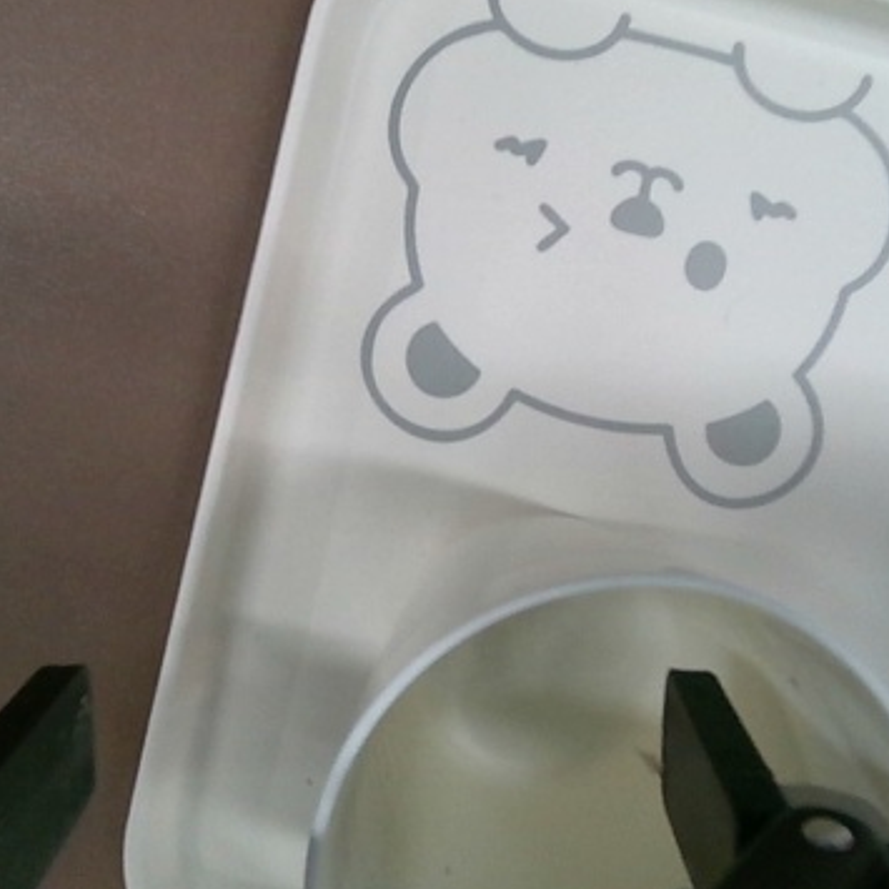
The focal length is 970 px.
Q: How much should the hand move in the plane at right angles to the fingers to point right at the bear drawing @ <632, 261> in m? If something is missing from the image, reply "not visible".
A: 0.049m right, 0.078m up
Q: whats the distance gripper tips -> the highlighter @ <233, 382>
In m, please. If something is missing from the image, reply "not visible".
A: not visible
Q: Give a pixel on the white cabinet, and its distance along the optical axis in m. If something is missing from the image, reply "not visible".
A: not visible
